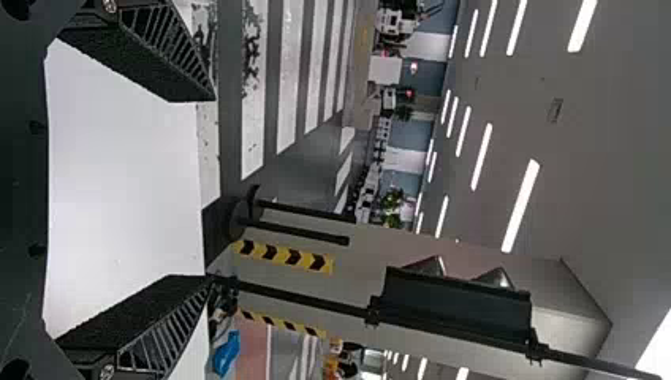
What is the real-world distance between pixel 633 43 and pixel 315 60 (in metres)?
2.907

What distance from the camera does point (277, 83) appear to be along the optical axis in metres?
2.988

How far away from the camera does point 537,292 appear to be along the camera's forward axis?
2.488 m

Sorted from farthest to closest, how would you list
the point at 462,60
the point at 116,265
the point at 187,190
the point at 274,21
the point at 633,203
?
the point at 462,60 > the point at 274,21 > the point at 633,203 > the point at 187,190 > the point at 116,265

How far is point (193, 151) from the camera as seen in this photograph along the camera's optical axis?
0.626m

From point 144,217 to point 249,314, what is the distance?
2.555 m

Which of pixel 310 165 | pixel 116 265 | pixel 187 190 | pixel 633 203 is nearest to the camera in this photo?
pixel 116 265

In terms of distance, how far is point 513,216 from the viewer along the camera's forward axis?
13.656 feet

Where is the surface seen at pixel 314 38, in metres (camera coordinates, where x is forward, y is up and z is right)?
(3.836, 1.679, -0.242)

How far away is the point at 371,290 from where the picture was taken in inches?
99.86

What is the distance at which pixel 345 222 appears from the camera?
3.246 m

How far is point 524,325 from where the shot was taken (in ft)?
5.367

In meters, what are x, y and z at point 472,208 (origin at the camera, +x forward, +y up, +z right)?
(6.269, -0.363, 2.500)

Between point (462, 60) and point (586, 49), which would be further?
point (462, 60)

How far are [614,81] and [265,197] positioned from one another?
9.971 ft

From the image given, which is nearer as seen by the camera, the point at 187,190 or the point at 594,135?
the point at 187,190

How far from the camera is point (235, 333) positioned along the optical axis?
2.834 m

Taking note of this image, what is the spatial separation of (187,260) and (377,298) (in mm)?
1301

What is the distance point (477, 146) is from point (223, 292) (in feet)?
18.989

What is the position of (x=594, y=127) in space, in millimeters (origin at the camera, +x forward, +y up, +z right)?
(2829, 508, 2151)

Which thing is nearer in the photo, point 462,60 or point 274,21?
point 274,21

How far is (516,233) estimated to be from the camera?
4056mm

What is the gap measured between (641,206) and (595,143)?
2.650 feet
